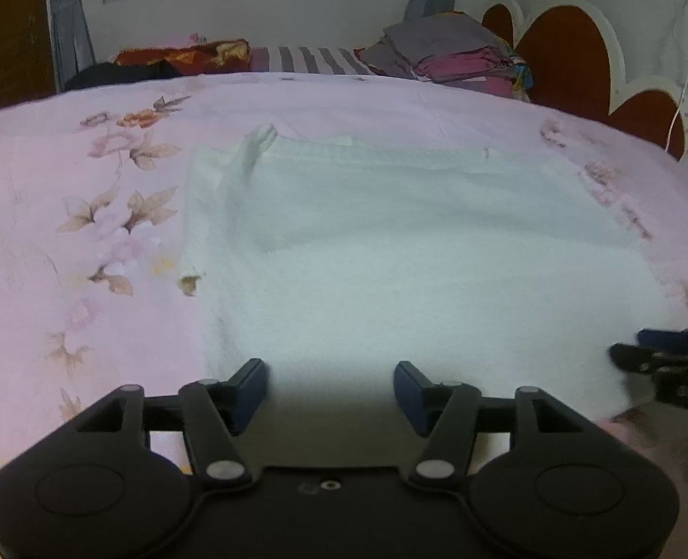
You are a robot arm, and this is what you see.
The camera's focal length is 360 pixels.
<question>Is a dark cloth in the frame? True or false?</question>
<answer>True</answer>
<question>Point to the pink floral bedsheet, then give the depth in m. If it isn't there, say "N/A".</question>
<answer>(54,246), 0.19 metres</answer>
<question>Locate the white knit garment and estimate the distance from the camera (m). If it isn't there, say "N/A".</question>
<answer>(412,266), 0.22 metres</answer>
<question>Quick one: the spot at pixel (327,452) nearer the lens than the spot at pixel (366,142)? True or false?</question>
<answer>True</answer>
